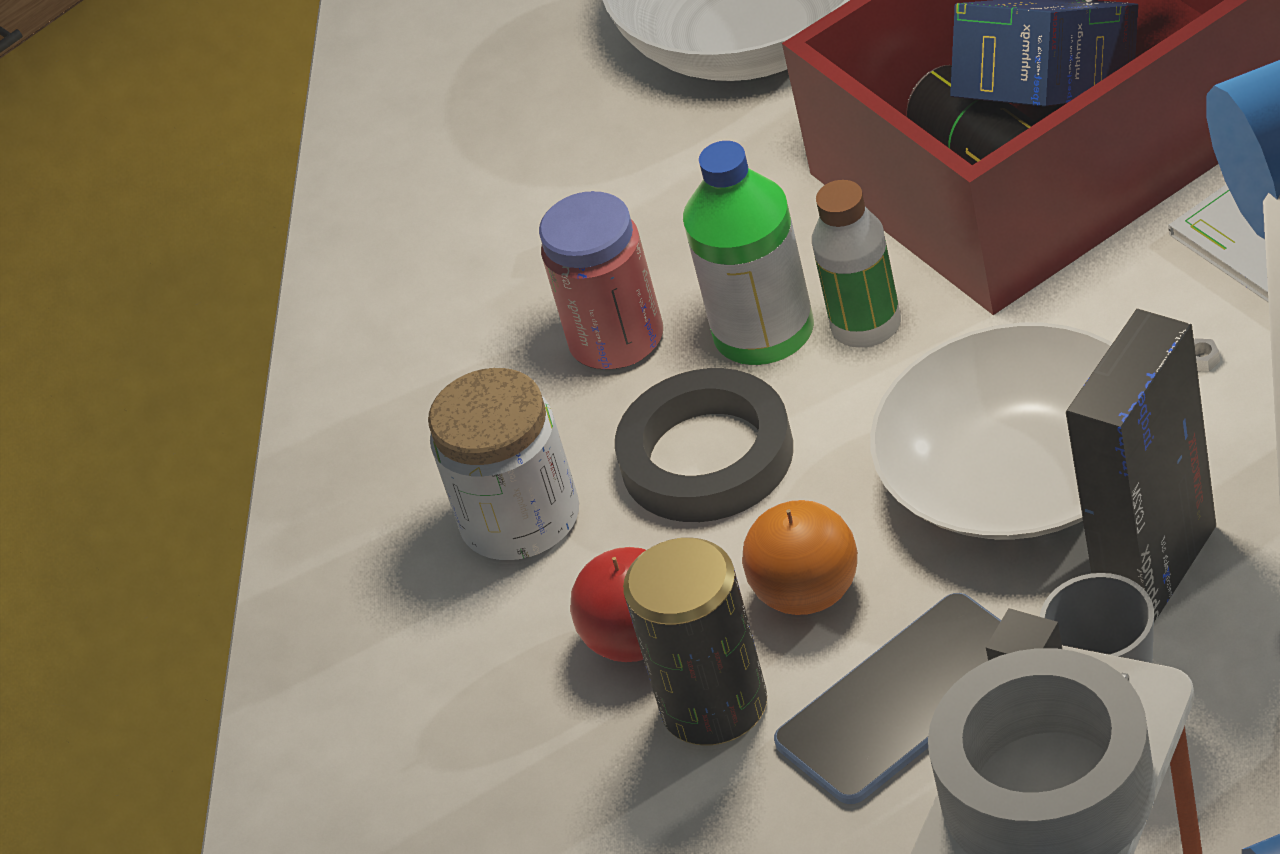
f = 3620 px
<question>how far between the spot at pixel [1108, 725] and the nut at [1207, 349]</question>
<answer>1.7 feet</answer>
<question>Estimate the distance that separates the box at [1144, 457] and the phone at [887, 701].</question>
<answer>0.7 feet</answer>
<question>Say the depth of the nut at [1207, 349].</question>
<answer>7.6 feet</answer>
